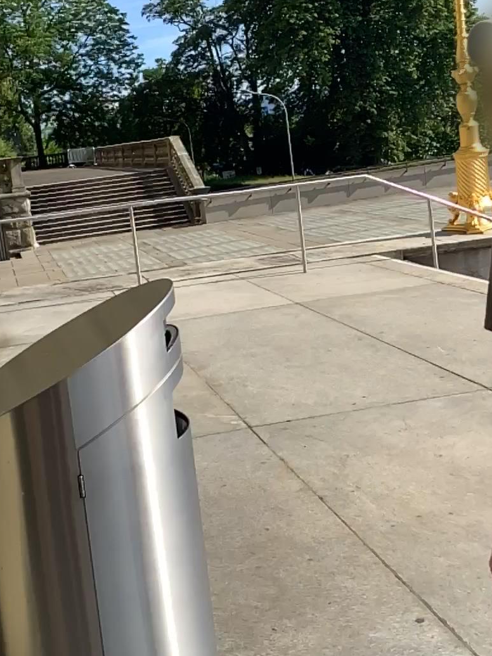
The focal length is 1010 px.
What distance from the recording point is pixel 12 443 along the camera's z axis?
1.86 metres

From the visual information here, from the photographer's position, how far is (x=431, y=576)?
3.52 meters

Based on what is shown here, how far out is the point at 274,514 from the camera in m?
4.15

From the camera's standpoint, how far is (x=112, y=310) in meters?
2.11

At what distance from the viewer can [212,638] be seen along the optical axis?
3218 mm

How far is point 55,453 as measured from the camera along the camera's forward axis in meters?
1.88

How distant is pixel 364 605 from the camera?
3352 mm

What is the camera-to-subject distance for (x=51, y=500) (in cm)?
189

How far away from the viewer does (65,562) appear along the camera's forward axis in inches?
75.4
